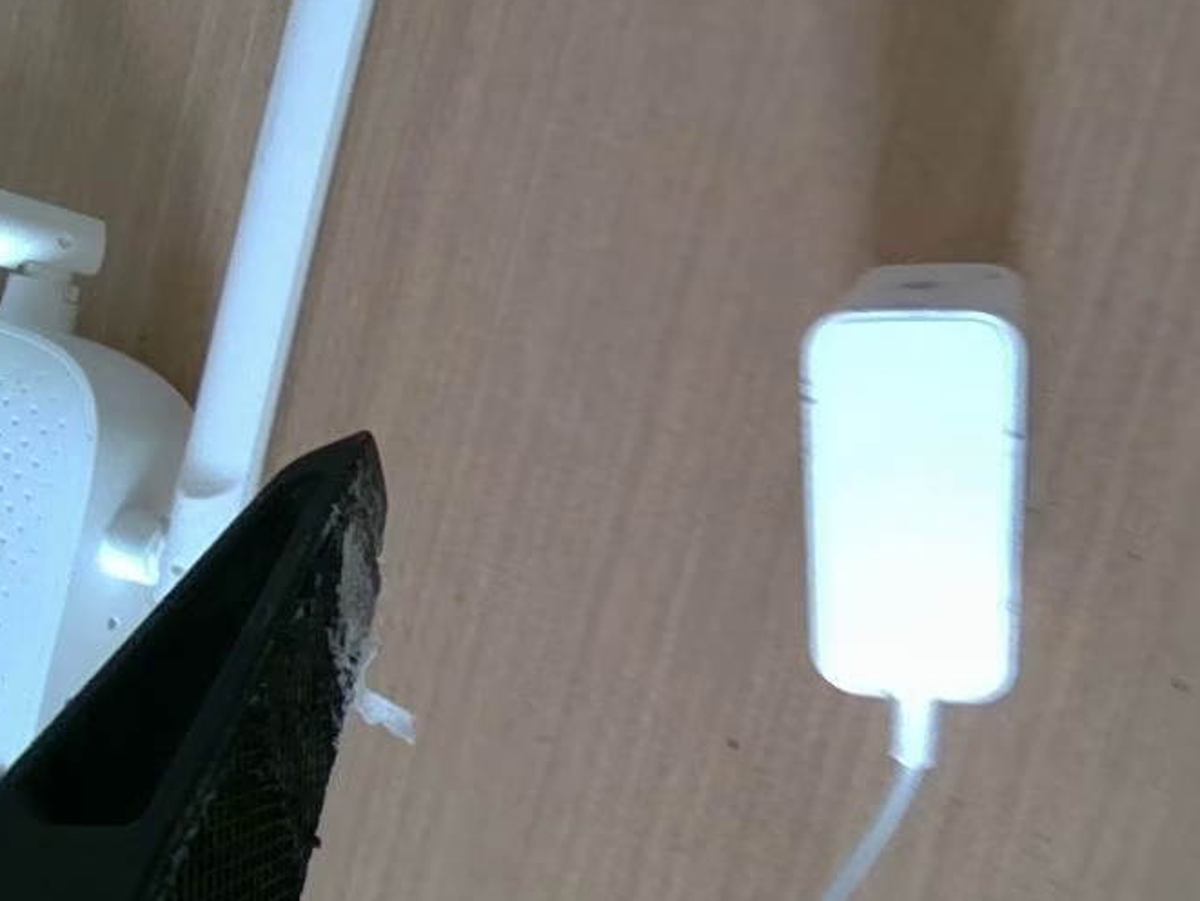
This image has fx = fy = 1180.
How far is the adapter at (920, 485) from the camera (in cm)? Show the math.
Actual span: about 3.2 cm
Opposite edges: (805, 485), (1024, 485)
Apparent span = 1024 - 805 = 219 px
Distance = focal length * actual span / apparent span = 1180 * 3.2 / 219 = 17.2 cm
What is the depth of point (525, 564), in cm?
27.0
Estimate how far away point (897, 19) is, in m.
0.25
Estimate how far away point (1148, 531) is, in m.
0.23
